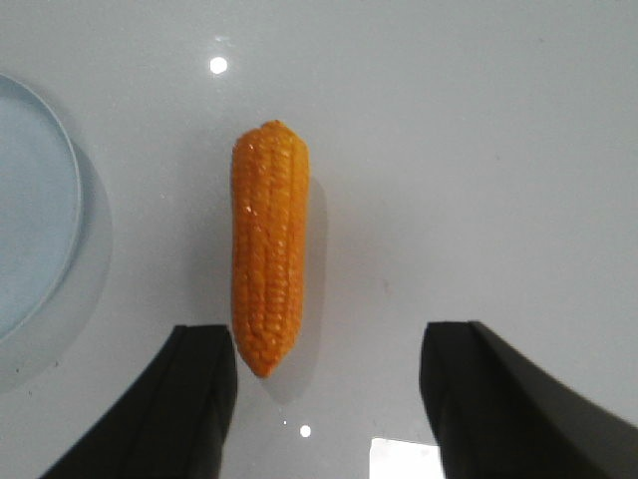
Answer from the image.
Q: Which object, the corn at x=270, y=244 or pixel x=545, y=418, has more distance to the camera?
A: corn at x=270, y=244
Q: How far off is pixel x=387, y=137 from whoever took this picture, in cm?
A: 31.2
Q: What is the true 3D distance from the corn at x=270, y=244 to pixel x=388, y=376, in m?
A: 0.105
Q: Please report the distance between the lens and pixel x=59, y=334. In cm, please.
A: 29.4
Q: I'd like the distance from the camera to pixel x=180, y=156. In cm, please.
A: 31.3
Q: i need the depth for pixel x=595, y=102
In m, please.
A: 0.313
